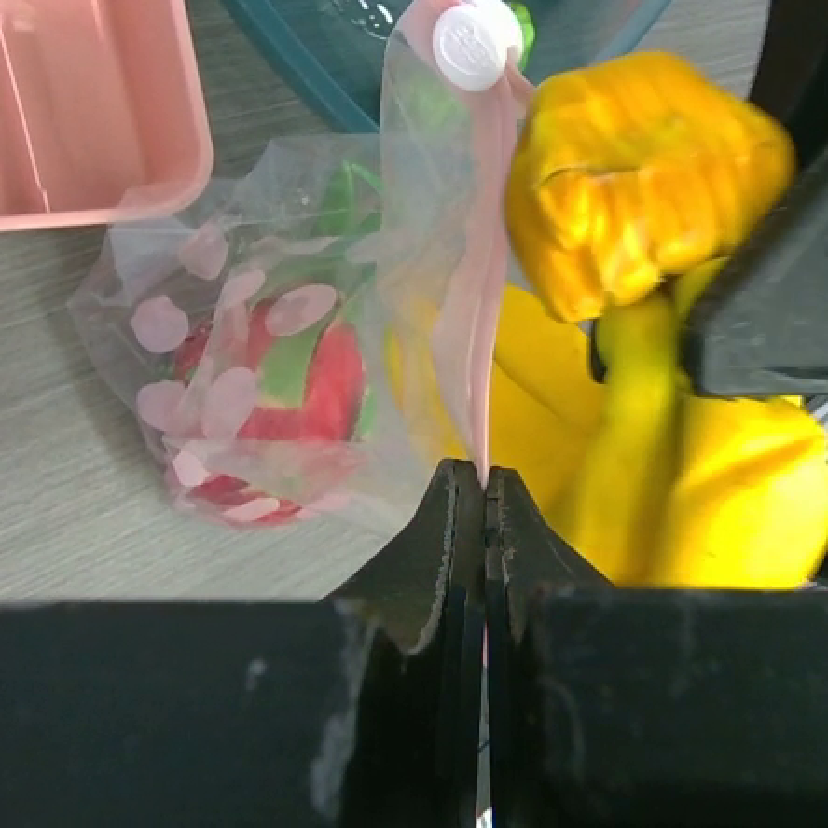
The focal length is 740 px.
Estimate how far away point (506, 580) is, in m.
0.086
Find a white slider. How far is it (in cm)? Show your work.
Position in the image: (472, 41)
Edge pixels: (436, 64), (518, 23)
Size in the image = sqrt((518 - 436)^2 + (64 - 23)^2) = 92 px
True size: about 1.8 cm
Depth = focal length * true size / size in the image = 740 * 1.8 / 92 = 14.5 cm
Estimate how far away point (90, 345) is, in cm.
34.9
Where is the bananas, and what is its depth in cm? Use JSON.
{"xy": [646, 196], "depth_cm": 12.2}
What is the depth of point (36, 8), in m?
0.330
